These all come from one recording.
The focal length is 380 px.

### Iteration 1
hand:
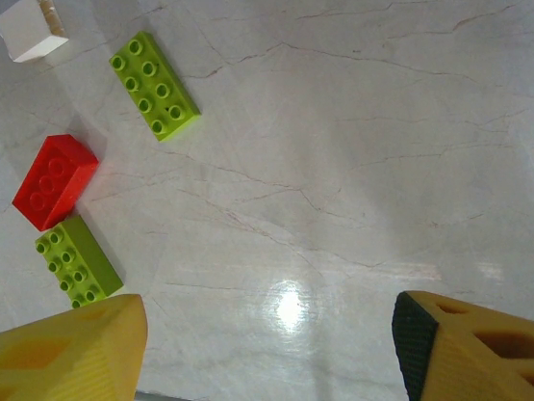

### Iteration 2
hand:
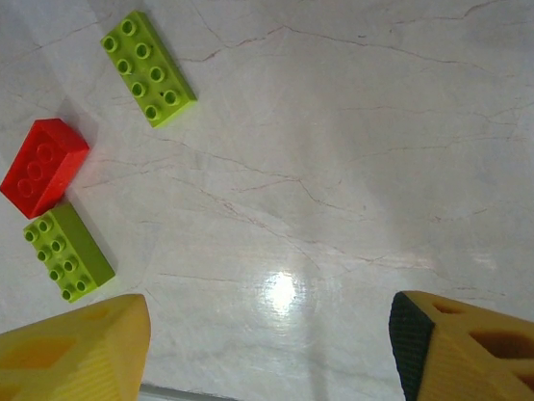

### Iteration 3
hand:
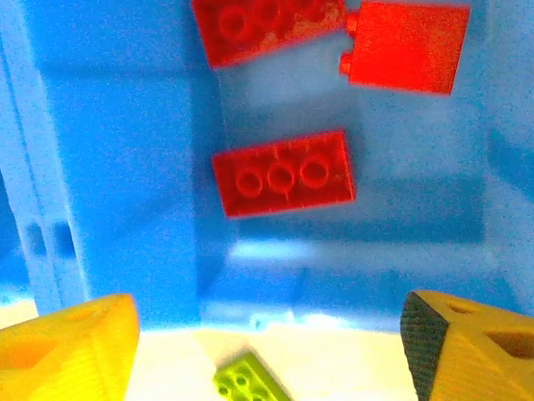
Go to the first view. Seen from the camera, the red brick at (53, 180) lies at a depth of 26 cm.
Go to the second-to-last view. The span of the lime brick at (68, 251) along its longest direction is 6 cm.
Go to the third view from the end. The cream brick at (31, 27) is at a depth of 25 cm.
